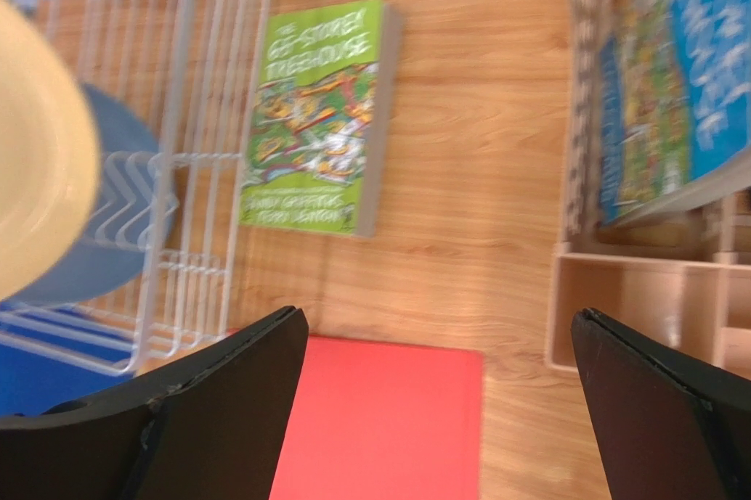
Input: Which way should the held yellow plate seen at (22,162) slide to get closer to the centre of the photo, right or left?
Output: right
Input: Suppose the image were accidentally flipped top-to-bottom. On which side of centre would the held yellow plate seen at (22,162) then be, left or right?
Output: left
